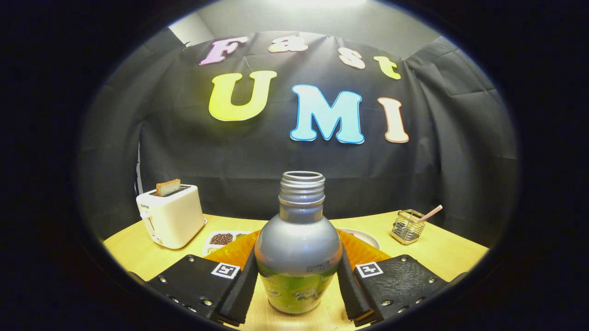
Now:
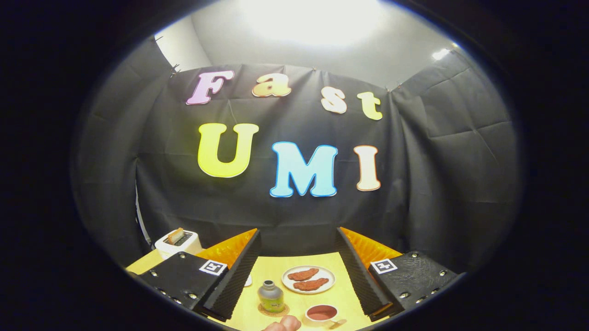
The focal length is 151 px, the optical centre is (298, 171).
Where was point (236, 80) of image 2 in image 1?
[251, 43]
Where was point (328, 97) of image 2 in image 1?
[345, 55]
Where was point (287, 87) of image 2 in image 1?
[304, 45]
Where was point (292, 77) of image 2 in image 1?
[308, 39]
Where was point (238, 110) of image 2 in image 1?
[254, 63]
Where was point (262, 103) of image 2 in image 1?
[278, 57]
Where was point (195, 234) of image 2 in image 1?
[194, 187]
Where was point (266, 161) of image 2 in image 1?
[285, 103]
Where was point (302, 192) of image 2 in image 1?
[326, 136]
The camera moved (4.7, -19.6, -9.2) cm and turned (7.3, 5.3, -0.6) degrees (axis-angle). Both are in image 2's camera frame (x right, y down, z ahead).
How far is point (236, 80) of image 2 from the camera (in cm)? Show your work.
Same point in image 1: (251, 43)
Lens distortion: too large to triangulate
Depth by eye ≈ 70.3 cm
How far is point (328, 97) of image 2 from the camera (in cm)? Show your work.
Same point in image 1: (345, 55)
Lens distortion: too large to triangulate
Depth by eye ≈ 82.6 cm
